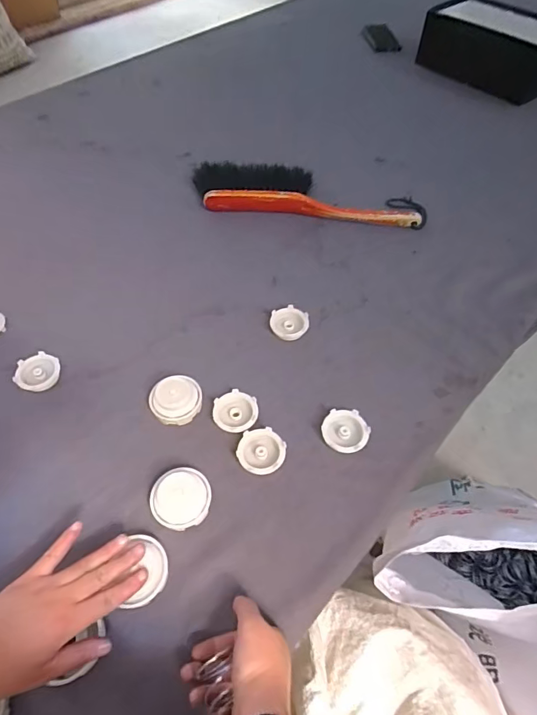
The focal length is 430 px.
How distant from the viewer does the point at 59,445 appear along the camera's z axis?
19.85 inches

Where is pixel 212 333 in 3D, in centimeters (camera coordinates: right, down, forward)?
(-7.8, -3.4, 60.3)

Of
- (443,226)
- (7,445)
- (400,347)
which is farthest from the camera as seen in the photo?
(443,226)

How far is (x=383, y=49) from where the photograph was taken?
1.349 m

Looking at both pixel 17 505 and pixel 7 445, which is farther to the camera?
pixel 7 445

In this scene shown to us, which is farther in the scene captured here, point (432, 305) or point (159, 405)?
point (432, 305)

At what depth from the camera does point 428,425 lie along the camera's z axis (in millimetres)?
510

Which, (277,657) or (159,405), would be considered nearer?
(277,657)

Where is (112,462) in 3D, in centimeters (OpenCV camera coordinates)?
(-17.8, 12.0, 49.0)

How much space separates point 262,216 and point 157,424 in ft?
1.390

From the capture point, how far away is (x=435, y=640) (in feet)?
1.511

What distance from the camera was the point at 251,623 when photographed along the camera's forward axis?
0.357 m

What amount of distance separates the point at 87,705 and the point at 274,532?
0.688 ft

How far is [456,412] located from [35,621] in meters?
0.474

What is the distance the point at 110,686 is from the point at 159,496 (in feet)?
0.522

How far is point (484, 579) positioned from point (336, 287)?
625 mm

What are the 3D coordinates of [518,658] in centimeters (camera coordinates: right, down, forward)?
(31.8, 38.3, 54.5)

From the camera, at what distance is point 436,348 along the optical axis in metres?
0.585

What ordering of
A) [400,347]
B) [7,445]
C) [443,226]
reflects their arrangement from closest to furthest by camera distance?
[7,445] < [400,347] < [443,226]

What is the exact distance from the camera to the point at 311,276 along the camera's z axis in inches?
25.95

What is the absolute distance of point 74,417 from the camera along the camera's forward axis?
52.7 centimetres

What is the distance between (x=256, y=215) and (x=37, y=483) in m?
0.536

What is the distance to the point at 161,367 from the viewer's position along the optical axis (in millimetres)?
564
